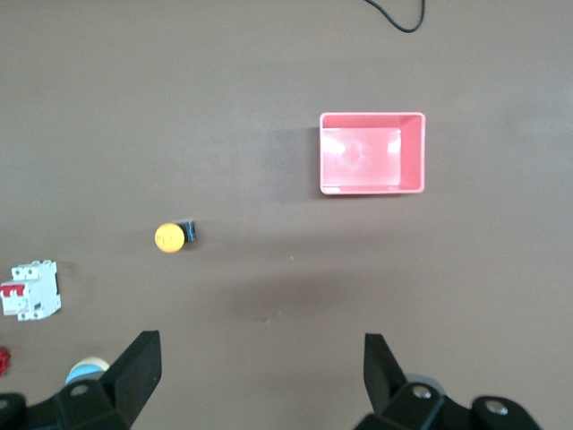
Measured left/right from the fingertips, the yellow button sits 144 mm to the left.
Ignoring sideways offset, the yellow button is ahead of the fingertips along the gripper's pointing direction by 301 mm.
From the current fingertip position, the pink bin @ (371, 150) is reached by moving 143 mm to the right, 119 mm up and 391 mm forward.
